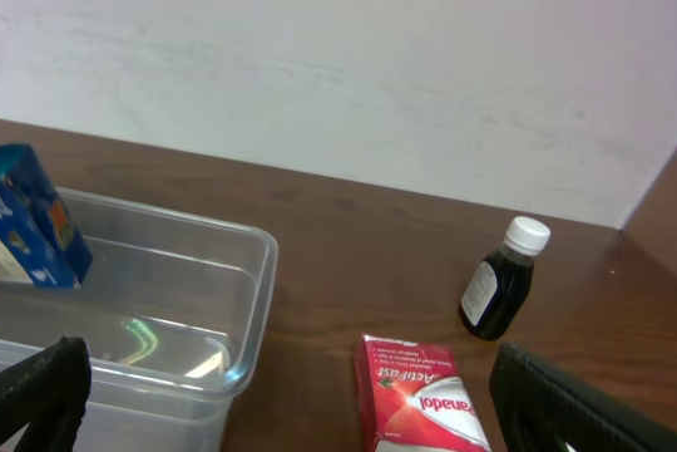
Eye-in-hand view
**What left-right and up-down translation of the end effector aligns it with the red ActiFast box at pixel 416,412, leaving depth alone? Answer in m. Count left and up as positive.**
-0.077, -0.136

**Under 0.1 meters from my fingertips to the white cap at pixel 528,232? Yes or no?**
No.

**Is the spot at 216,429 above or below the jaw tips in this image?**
Below.

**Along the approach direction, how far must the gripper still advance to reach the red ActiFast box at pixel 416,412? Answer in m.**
0.106

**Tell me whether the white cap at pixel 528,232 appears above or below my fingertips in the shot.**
Above.

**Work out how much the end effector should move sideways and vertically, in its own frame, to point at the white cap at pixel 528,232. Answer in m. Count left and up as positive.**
-0.191, -0.071

